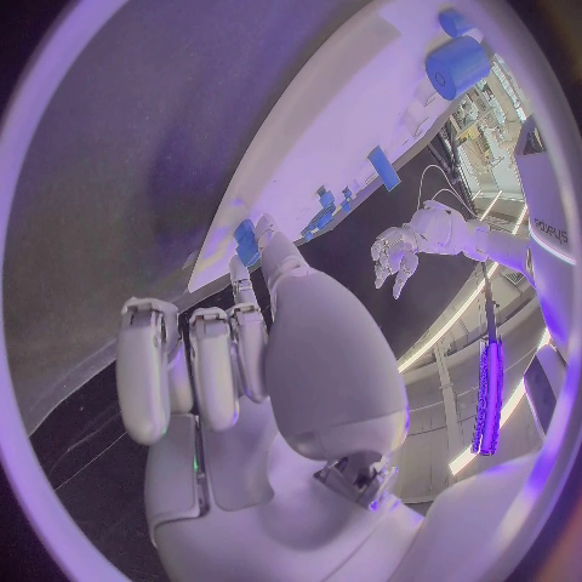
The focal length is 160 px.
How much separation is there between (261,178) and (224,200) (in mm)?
29

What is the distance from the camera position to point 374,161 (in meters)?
0.130

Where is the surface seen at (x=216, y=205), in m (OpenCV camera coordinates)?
(-0.044, -0.044, 0.094)

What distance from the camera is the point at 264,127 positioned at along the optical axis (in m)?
0.064

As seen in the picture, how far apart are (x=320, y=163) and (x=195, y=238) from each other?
0.315 ft

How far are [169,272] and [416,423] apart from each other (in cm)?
322.6

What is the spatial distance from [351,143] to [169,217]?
0.121 m

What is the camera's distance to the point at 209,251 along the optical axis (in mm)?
126

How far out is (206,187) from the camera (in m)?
0.075

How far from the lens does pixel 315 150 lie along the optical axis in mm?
77

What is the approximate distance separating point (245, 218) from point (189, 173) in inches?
2.44

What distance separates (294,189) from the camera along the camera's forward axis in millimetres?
104

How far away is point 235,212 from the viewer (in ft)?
0.346

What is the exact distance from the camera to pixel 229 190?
0.288ft

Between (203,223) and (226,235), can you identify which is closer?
(203,223)

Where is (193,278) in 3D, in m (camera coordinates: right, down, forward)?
(-0.092, -0.010, 0.147)

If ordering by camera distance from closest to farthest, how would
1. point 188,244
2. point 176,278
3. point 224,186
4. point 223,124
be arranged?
1. point 223,124
2. point 224,186
3. point 188,244
4. point 176,278

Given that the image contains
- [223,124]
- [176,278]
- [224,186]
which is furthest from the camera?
[176,278]

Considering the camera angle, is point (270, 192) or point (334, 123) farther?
point (270, 192)

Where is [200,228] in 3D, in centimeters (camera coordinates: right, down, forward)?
(-5.9, -3.5, 10.2)

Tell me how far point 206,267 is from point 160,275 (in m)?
0.046

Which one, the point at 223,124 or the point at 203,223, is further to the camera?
the point at 203,223

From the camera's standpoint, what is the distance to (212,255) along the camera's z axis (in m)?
0.135
